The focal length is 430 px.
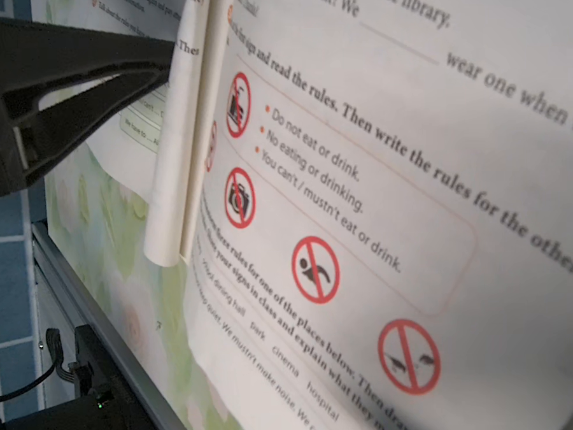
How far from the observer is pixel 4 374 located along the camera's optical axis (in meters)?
0.591

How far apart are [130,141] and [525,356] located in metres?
0.241

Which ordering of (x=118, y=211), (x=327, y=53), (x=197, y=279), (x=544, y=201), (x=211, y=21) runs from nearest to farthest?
(x=544, y=201) < (x=327, y=53) < (x=211, y=21) < (x=197, y=279) < (x=118, y=211)

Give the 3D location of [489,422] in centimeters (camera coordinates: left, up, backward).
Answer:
(-4.5, -4.3, -8.7)

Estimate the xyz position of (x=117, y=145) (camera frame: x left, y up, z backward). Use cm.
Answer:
(9.8, 3.8, -28.6)

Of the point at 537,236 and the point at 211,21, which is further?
the point at 211,21

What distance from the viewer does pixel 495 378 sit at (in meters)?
0.085

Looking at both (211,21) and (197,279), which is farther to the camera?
(197,279)

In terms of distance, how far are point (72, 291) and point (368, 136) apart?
1.275 ft

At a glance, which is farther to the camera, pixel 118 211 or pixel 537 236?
pixel 118 211

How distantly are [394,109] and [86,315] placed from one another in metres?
0.359

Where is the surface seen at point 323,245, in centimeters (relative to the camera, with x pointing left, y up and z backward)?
(-1.1, -0.8, -12.0)

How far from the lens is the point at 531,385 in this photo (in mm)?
79

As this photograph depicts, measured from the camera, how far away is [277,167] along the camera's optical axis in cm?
13.3

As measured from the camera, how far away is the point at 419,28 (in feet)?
0.296

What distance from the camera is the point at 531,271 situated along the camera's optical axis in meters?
0.076

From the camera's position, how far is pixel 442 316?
0.093 meters

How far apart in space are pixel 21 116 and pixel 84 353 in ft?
0.870

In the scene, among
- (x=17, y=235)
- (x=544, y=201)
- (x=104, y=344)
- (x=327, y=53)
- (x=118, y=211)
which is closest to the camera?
(x=544, y=201)

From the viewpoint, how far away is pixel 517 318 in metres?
0.080

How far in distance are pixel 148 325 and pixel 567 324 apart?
0.828 feet

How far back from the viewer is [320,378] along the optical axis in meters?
0.129

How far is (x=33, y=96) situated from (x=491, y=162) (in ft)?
0.479
